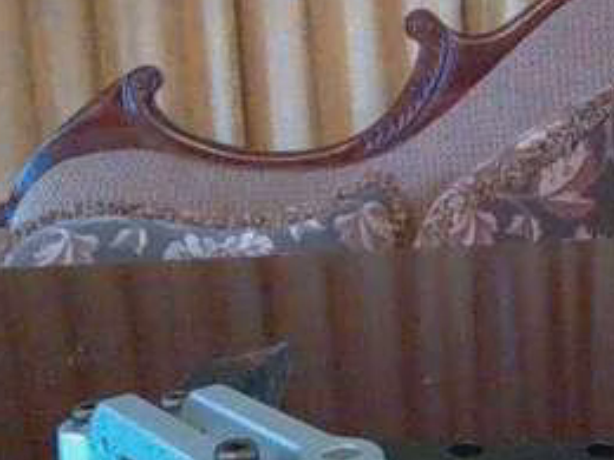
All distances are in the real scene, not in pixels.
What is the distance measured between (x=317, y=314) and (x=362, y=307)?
0.026 m

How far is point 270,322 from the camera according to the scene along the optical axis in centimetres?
53.5

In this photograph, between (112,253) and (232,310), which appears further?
(112,253)

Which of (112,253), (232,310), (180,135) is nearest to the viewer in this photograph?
(232,310)

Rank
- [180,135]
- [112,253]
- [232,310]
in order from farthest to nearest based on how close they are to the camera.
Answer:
[180,135] > [112,253] > [232,310]

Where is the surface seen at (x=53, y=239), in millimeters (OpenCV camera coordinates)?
(-422, 12, 1666)

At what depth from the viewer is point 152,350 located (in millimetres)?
514

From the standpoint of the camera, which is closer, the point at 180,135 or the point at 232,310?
the point at 232,310

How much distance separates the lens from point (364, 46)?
2286mm

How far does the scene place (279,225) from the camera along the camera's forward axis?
1650 mm

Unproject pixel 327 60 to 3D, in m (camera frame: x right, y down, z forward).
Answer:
(0.052, -0.429, 2.324)

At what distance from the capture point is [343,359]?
47.3 cm

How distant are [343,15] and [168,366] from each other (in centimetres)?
190.1

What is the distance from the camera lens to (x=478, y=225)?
150.6cm

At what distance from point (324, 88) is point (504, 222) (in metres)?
0.961

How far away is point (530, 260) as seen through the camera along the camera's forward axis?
591 millimetres

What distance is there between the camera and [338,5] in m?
2.286

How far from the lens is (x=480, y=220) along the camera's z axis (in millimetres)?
1511

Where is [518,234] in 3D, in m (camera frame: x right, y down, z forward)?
(0.345, 0.009, 1.487)

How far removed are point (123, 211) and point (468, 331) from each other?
4.161ft

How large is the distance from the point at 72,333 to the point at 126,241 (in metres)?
1.110

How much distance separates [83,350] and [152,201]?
1239mm
